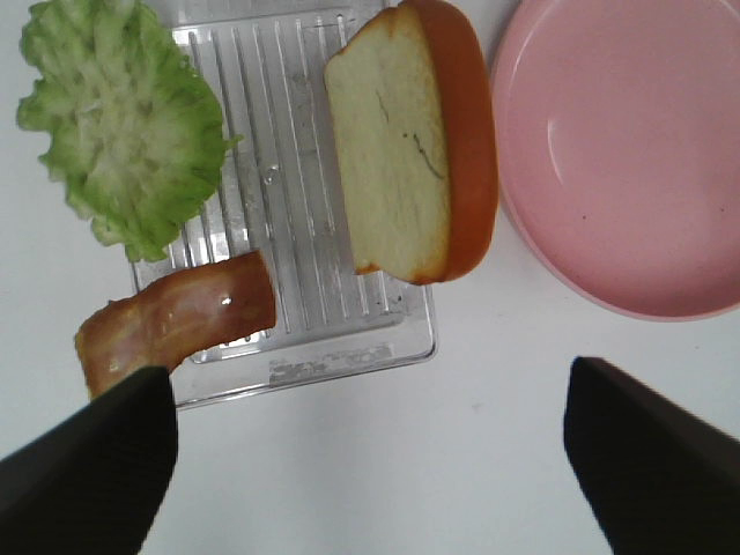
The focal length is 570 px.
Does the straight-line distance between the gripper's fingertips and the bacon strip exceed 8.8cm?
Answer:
yes
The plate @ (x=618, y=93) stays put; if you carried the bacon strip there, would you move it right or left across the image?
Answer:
right
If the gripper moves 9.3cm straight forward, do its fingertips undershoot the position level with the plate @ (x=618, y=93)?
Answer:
yes
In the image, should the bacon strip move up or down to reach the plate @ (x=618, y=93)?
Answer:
up
